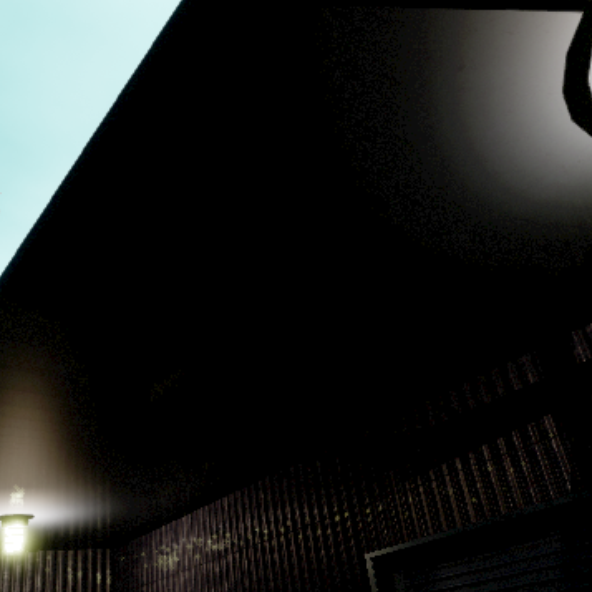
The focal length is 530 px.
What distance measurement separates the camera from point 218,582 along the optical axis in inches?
281

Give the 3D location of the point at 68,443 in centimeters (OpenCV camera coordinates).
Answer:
(-213, 144, 506)

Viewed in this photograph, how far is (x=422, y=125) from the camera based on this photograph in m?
2.54

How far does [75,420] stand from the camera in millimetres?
4655

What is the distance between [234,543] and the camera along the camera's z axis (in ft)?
23.4

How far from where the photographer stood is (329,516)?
5.99 metres

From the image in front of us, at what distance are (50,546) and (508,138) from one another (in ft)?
30.2

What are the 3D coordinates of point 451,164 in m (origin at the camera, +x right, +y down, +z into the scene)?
(0.80, -0.63, 2.76)

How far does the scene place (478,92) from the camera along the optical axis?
2433mm

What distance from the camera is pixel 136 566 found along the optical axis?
29.0 feet

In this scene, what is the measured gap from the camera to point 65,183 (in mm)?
2682

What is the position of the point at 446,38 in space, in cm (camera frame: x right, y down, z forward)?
(60, -97, 222)

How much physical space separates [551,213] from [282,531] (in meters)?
5.15

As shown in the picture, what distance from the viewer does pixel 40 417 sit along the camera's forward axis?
4508 millimetres
